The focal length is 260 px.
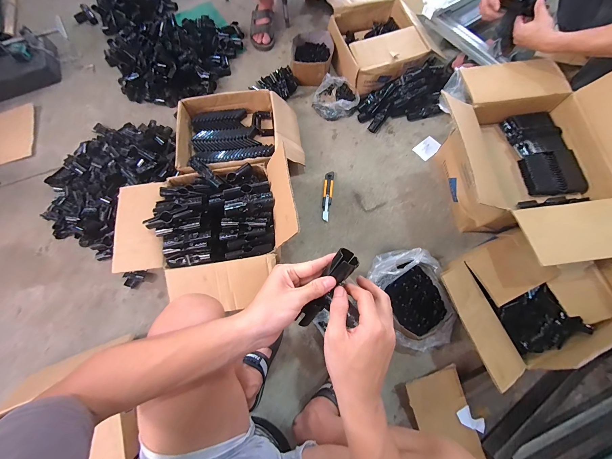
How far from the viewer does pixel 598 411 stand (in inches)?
25.63

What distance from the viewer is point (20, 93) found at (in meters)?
1.07

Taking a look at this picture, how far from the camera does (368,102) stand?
99.3 cm

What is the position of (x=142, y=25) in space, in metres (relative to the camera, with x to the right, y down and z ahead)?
(-0.740, -0.922, 1.170)

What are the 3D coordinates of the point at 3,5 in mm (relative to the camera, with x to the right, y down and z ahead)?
(-1444, -1072, 1236)

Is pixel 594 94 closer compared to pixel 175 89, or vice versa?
pixel 594 94

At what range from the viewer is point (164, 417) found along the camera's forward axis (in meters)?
0.38

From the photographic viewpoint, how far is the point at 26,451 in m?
0.23

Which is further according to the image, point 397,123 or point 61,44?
point 61,44

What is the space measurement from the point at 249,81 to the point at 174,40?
1.031 feet

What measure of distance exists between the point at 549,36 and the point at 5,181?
5.844 feet

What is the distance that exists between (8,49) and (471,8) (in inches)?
72.87

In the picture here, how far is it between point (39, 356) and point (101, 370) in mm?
720

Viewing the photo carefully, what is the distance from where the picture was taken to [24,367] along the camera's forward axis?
2.487 ft

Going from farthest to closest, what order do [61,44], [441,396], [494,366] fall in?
[61,44] → [441,396] → [494,366]

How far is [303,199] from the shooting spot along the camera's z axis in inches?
35.82

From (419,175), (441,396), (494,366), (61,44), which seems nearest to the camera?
(494,366)

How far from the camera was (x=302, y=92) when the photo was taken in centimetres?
109.0

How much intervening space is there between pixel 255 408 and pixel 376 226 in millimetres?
644

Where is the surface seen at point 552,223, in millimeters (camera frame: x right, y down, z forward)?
(560, -14, 587)

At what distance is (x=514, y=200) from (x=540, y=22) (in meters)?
0.47

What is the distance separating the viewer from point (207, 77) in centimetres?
103.9
